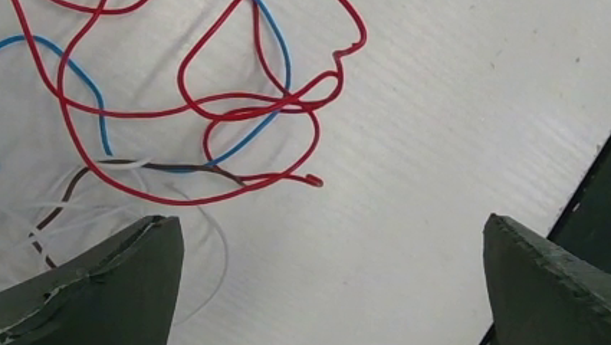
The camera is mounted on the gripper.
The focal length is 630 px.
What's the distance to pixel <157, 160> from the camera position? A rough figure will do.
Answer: 25 cm, roughly.
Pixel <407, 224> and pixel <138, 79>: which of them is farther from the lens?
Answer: It would be pixel <407, 224>.
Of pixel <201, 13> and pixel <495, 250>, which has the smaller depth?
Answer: Going with pixel <495, 250>.
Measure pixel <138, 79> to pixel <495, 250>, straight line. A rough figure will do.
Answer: Around 16 cm, point to point.
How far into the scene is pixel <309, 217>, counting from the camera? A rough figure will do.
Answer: Its depth is about 27 cm.
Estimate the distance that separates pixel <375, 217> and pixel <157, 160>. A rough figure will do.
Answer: I'd say 10 cm.
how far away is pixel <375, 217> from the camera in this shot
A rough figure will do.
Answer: The depth is 28 cm.
